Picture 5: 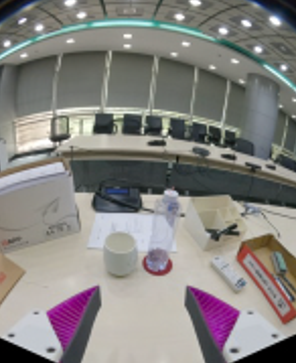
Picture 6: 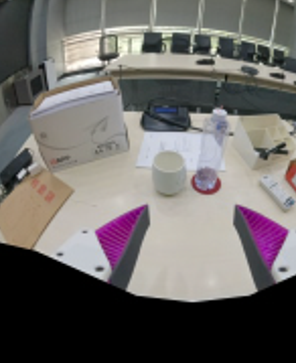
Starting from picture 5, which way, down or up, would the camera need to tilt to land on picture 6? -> Down.
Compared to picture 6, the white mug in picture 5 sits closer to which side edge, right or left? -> Left.
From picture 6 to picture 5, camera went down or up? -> Up.
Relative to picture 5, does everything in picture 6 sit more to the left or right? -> Right.
